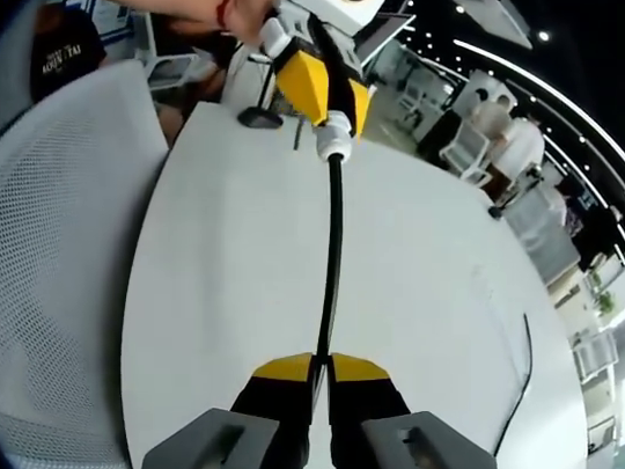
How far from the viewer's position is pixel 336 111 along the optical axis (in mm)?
118

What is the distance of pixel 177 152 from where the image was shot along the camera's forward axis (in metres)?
0.33

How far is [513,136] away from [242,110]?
112.88 inches

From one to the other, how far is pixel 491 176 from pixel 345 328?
9.551ft

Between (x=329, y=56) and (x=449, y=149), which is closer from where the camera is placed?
(x=329, y=56)

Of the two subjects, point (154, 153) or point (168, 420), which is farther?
point (154, 153)

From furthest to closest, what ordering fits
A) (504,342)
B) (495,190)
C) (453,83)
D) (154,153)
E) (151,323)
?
(453,83) → (495,190) → (504,342) → (154,153) → (151,323)

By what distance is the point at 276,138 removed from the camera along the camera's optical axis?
0.46 metres

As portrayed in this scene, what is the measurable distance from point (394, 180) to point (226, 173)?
37.8cm

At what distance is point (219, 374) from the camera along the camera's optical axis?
170 millimetres

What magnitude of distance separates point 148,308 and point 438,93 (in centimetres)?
542.0

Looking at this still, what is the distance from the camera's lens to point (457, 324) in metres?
0.31

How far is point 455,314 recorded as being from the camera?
32.5 centimetres

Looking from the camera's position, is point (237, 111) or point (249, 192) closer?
point (249, 192)

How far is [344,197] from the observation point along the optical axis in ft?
1.34

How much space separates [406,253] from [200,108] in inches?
19.77

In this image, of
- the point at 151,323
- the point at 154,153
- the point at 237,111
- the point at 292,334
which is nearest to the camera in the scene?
the point at 151,323

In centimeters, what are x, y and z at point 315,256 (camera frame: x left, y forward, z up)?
(-0.4, 29.7, -2.7)

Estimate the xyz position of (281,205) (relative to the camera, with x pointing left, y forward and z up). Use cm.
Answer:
(4.2, 33.5, 4.0)

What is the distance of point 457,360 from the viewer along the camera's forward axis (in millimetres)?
266

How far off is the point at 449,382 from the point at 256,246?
301mm

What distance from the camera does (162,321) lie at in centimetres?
17.8

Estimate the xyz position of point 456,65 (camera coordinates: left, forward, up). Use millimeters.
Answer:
(-2915, 3451, 3438)
